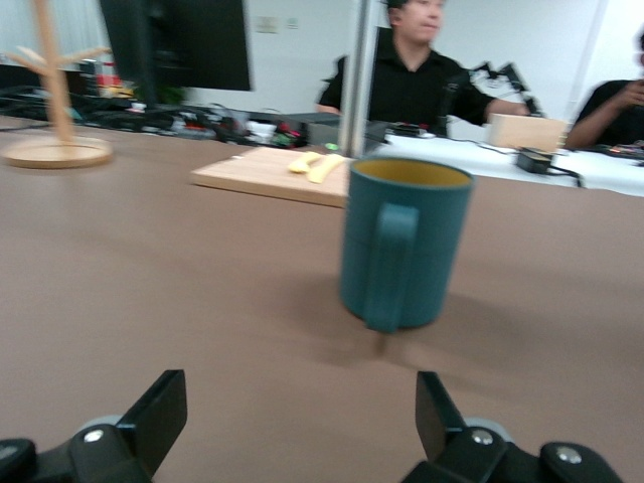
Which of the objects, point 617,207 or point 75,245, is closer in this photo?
point 75,245

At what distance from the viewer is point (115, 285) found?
27.4 centimetres

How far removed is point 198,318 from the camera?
245 mm

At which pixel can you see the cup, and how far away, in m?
(407, 247), 0.207 m

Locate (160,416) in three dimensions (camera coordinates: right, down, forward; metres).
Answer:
(-0.054, 0.056, 0.128)

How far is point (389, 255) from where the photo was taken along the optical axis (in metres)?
0.210

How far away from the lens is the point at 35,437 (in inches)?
6.29

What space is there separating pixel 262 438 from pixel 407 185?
145mm

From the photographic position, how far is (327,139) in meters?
0.864

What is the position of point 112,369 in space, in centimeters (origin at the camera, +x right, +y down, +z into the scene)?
(-10.9, 6.4, 19.9)

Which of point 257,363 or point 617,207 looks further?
point 617,207

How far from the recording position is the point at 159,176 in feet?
1.796

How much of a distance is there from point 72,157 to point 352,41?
0.487m

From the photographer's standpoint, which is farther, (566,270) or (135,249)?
(566,270)

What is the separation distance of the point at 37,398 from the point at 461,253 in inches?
13.28

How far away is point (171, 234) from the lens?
364 millimetres

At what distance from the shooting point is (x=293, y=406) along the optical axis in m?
0.187

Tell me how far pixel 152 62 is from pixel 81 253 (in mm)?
912
